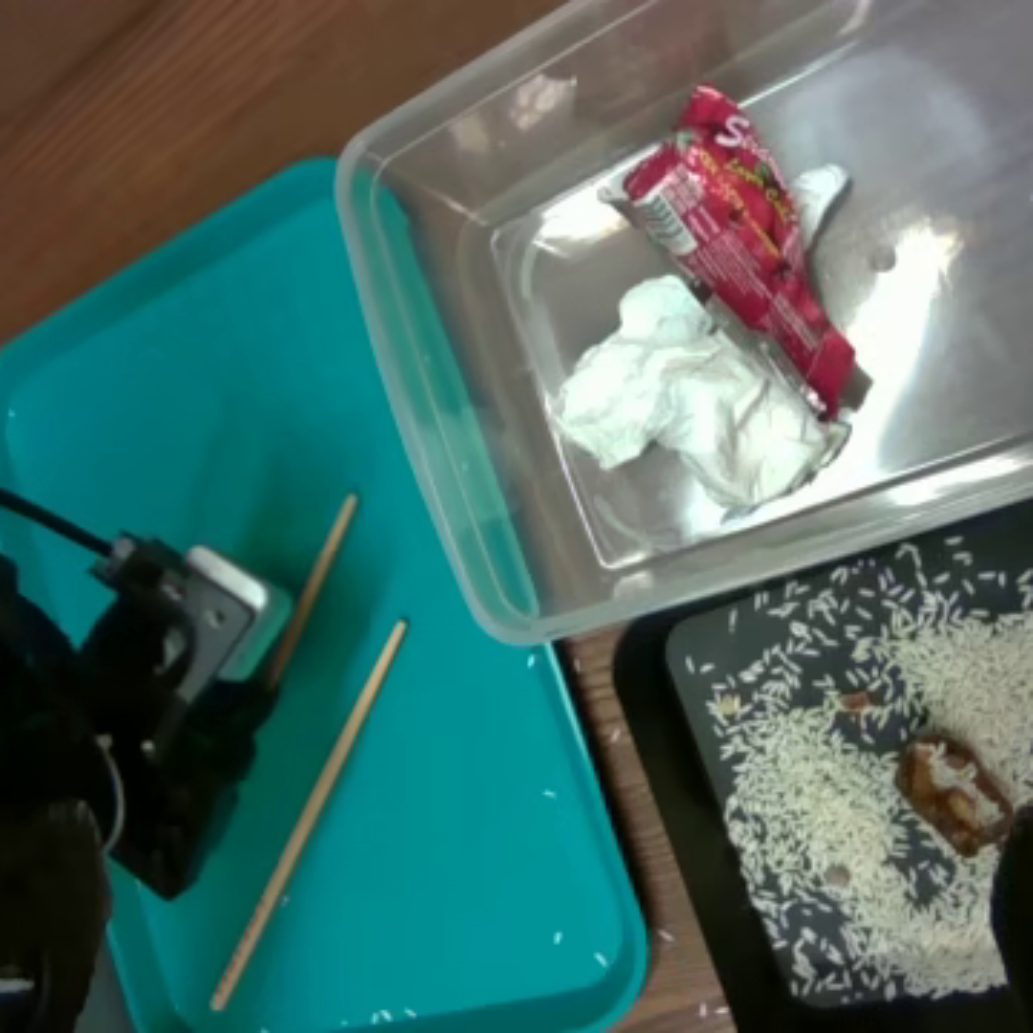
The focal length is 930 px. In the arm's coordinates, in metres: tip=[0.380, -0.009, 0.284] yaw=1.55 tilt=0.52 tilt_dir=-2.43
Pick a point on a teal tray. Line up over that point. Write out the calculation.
Teal tray: at (182, 411)
Where the gripper would land: (814, 569)
Error right in the picture: about -0.318 m
Error up in the picture: about 0.068 m
Picture right, in the arm's axes = (cos(yaw), sin(yaw)) = (cos(1.55), sin(1.55)) = (0.021, 1.000)
Picture up, in the arm's axes = (-sin(yaw), cos(yaw)) = (-1.000, 0.021)
Move = error right * picture right + error up * picture up = -0.318 * (0.021, 1.000) + 0.068 * (-1.000, 0.021) = (-0.075, -0.317) m
New position = tip + move = (0.380, -0.009) + (-0.075, -0.317) = (0.305, -0.326) m
Distance to move = sqrt((-0.075)^2 + (-0.317)^2) = 0.326 m
Lined up already (within 0.02 m)? 0.326 >= 0.02, so no
